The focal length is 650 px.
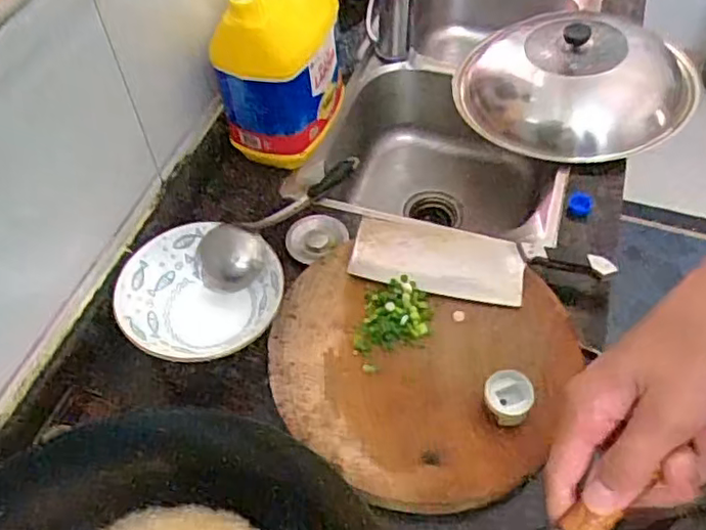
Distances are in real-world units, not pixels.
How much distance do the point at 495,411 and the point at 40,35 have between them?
23.39 inches

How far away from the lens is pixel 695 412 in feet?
1.029

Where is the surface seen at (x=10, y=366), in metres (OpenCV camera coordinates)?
(-0.373, 0.111, 0.715)

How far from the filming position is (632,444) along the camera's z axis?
12.69 inches

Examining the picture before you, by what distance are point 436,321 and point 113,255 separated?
0.412 meters

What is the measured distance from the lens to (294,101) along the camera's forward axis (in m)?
0.921

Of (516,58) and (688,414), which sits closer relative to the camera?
(688,414)

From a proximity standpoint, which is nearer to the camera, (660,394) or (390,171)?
(660,394)

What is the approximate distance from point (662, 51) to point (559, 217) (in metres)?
0.509

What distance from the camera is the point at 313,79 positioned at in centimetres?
87.6

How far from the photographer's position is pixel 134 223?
0.833 meters

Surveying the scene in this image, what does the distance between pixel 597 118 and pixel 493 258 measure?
1.227 feet

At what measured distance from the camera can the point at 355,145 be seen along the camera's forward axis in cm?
122.4

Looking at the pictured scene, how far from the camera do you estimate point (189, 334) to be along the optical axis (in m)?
0.792

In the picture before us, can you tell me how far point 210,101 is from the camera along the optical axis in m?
0.910

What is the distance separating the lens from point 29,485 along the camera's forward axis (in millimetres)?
686

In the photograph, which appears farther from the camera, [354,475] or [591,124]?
[591,124]

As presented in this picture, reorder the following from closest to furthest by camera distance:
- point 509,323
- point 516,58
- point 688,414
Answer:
point 688,414 → point 509,323 → point 516,58

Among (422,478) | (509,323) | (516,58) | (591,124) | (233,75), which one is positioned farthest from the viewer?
(516,58)

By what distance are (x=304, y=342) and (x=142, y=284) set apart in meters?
0.215

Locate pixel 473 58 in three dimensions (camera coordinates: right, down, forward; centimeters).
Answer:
(21.9, -37.5, 116.4)

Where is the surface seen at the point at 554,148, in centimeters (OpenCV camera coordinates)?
(32.4, -18.7, 103.5)

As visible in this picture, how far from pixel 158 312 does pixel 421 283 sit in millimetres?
321
